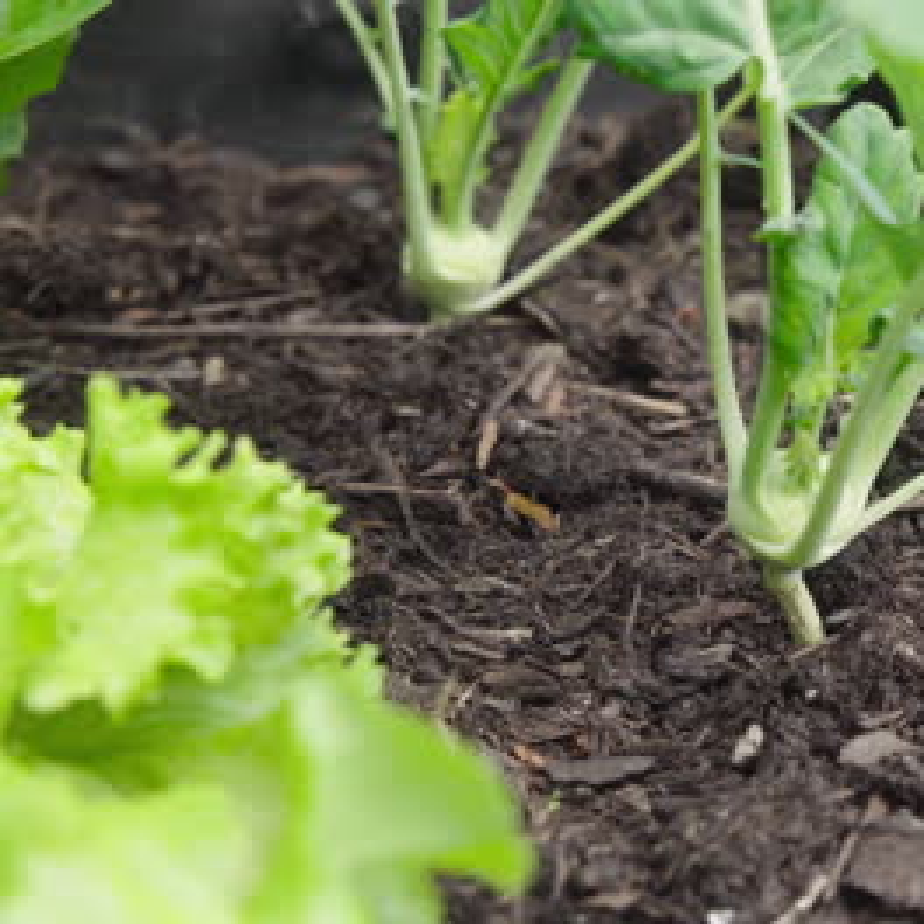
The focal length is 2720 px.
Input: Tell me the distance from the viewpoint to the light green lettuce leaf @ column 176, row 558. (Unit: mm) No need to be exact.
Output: 526 mm
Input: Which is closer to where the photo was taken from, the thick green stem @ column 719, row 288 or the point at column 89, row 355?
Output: the thick green stem @ column 719, row 288
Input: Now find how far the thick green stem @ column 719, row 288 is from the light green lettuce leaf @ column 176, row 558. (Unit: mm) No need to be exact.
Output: 170 mm
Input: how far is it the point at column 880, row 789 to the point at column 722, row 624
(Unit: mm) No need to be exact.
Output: 86 mm
